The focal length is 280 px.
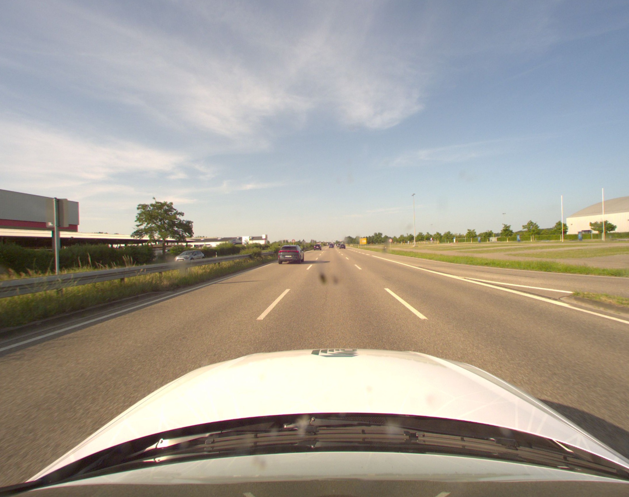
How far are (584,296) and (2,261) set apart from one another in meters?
38.3

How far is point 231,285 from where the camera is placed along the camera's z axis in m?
11.2

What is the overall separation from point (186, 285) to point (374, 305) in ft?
24.7

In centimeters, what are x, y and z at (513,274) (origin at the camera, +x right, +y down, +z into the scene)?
(965, 125, 1292)

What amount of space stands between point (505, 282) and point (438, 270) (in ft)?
17.0

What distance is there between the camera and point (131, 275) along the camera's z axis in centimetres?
917

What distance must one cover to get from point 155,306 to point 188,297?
128 cm

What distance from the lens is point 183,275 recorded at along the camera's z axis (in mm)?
12494

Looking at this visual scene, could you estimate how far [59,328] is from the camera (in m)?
5.54

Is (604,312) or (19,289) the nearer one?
(604,312)

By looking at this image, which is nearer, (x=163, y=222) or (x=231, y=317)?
(x=231, y=317)

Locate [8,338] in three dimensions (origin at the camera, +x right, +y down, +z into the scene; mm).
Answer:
(-5172, 1503, 5065)

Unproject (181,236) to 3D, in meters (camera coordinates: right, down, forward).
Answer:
(-23.85, -2.15, 51.91)

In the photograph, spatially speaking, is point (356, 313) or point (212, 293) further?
point (212, 293)

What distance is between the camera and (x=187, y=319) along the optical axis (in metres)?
6.02

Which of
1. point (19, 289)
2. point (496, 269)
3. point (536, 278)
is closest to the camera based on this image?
point (19, 289)

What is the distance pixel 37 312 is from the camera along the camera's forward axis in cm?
571

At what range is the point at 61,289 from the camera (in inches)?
251

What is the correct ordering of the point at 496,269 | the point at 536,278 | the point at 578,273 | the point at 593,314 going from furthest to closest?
the point at 496,269, the point at 578,273, the point at 536,278, the point at 593,314

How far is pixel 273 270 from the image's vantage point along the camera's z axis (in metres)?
17.5

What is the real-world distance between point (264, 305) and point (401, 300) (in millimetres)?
3644

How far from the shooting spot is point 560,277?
11.5m

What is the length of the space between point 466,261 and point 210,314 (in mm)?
20172
